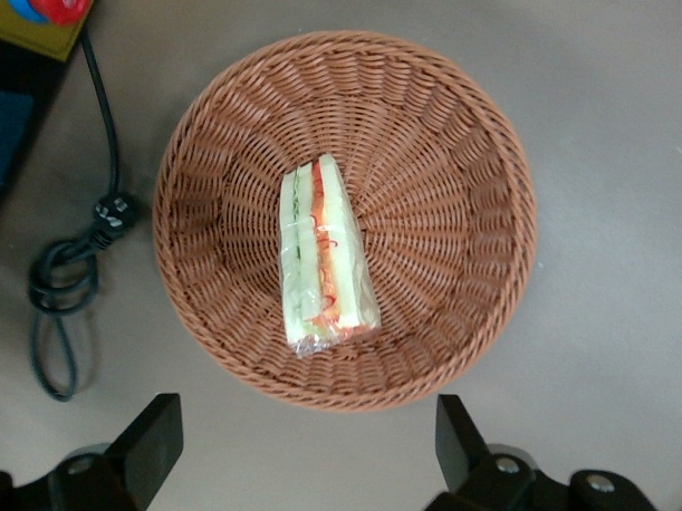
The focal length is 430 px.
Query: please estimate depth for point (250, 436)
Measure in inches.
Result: 17.0 inches.
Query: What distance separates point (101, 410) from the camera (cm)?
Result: 44.1 centimetres.
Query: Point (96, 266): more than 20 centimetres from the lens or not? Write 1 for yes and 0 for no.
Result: 1
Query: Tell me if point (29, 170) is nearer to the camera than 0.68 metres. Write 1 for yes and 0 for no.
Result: 1
